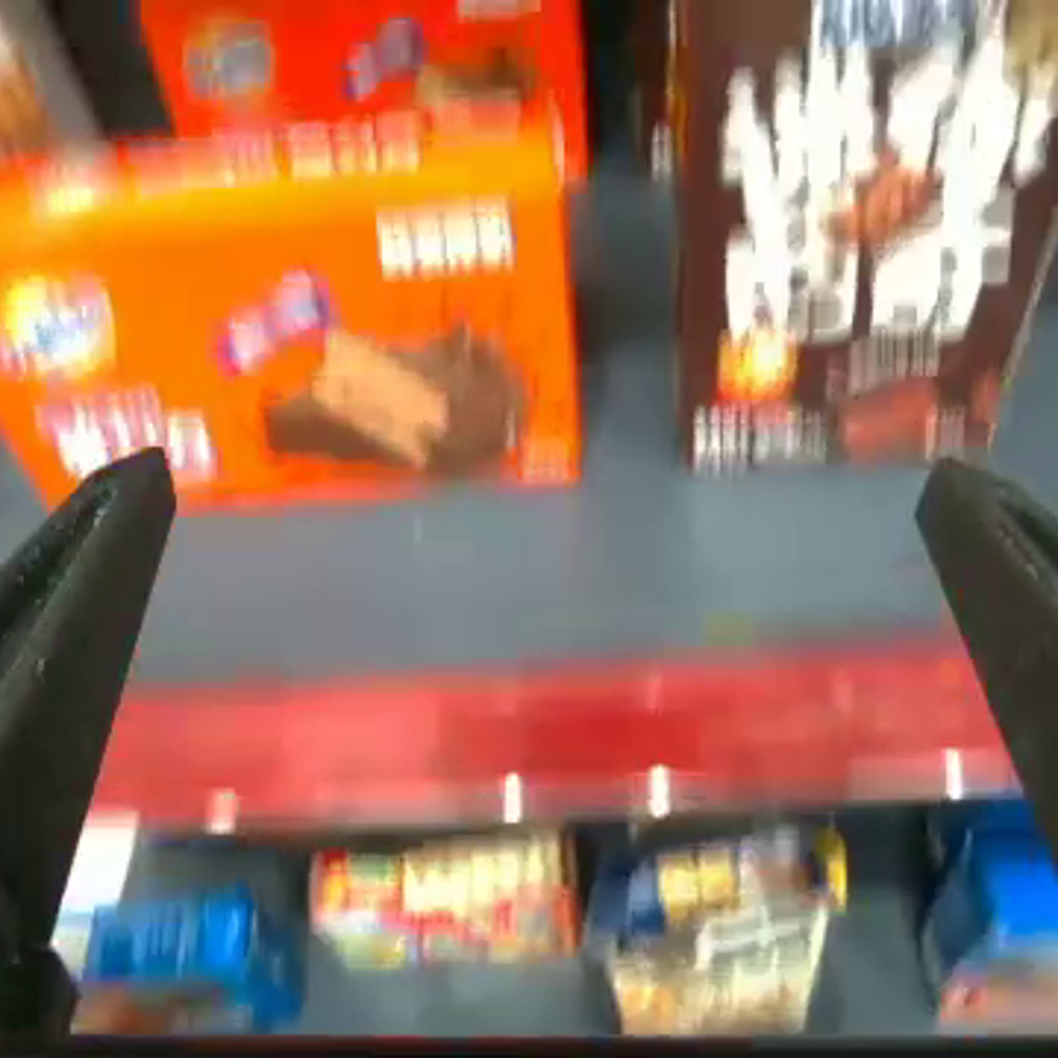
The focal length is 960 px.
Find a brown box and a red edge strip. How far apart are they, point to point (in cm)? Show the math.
Brown box: at (886, 116), depth ≈ 21.0 cm
Red edge strip: at (844, 721), depth ≈ 23.3 cm
Offset across the image ≈ 13.8 cm
Depth offset = 23.3 - 21.0 = 2.3 cm
Total distance = √(offset across the image² + depth offset²) = √(13.8² + 2.3²) = 14.0 cm
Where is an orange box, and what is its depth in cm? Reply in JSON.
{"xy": [257, 298], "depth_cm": 24.9}
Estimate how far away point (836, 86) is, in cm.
20.6
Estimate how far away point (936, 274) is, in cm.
23.7
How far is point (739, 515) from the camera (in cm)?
27.4
